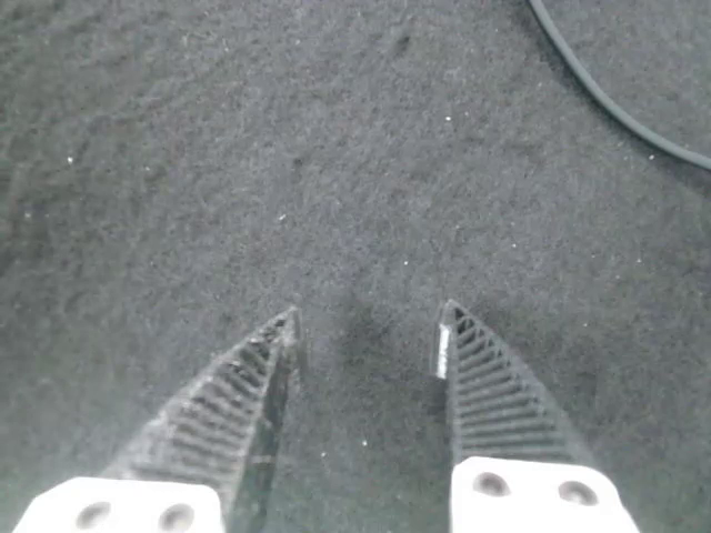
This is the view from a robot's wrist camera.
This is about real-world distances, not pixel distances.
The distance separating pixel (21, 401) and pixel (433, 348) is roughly 0.114 m.
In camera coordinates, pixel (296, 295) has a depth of 0.139 m.
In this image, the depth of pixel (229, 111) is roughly 0.139 m.
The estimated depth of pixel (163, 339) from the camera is 0.138 m.
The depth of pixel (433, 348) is 0.139 m.
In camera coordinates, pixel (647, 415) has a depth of 0.139 m.
